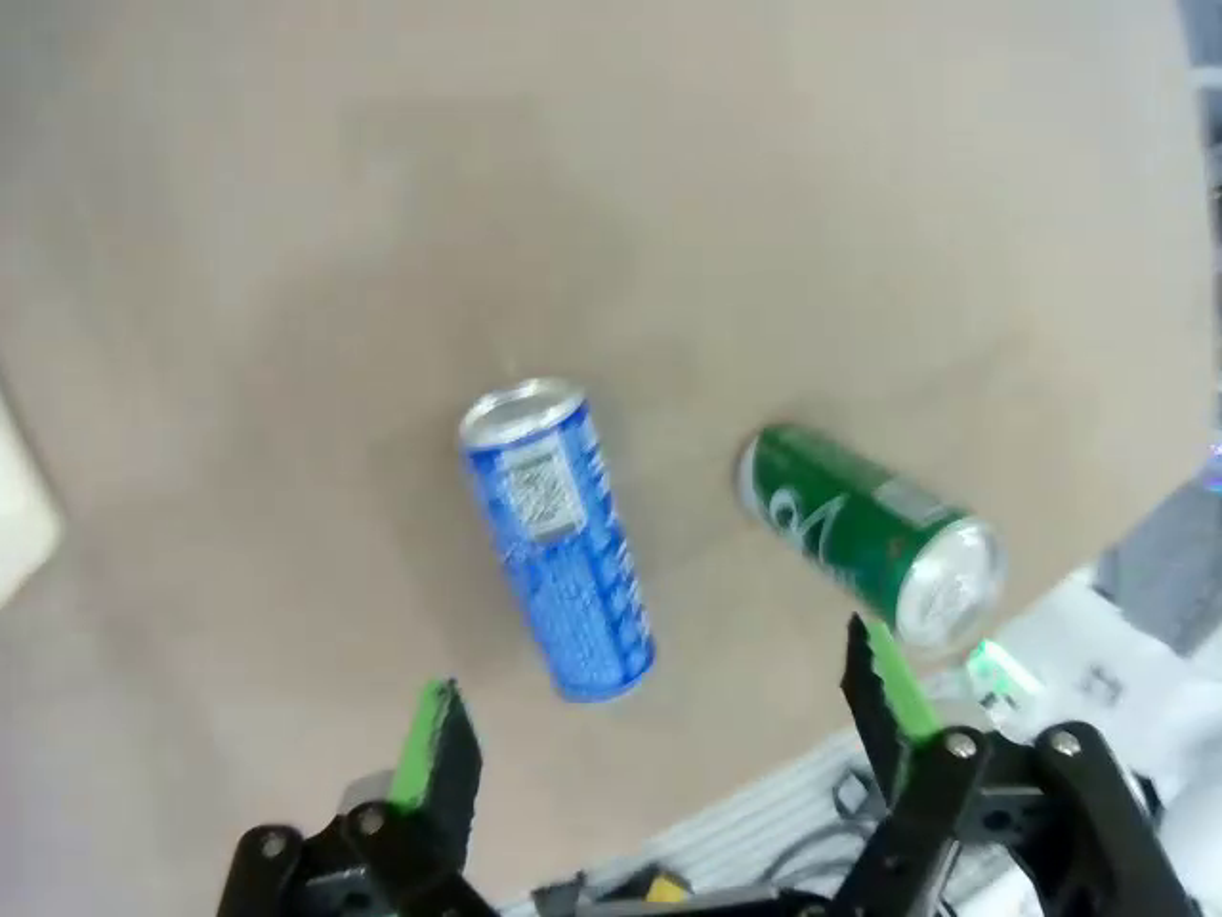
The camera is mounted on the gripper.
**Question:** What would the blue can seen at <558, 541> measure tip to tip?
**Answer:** Roughly 14.3 cm

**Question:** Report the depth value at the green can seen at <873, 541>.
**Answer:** Roughly 24.0 cm

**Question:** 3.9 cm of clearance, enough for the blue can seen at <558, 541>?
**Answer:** No

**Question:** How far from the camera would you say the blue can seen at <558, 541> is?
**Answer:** Roughly 26.7 cm

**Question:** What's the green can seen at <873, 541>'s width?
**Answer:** Roughly 4.9 cm

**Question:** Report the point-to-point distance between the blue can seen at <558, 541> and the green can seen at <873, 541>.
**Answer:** Roughly 11.9 cm

